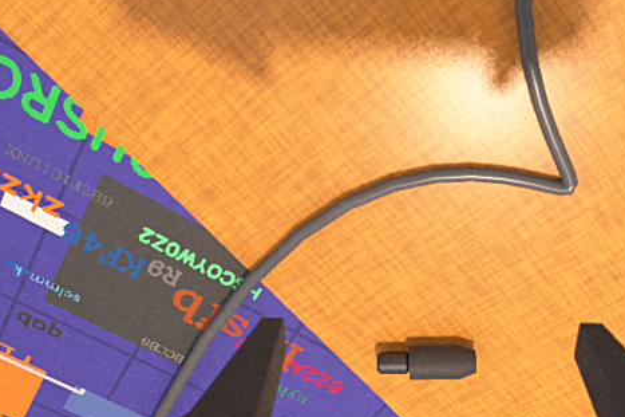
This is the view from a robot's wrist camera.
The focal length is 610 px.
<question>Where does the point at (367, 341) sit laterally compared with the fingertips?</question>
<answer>left: 20 mm</answer>
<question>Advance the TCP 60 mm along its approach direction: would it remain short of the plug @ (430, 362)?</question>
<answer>yep</answer>
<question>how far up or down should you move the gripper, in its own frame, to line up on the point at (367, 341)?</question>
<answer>down: 86 mm</answer>
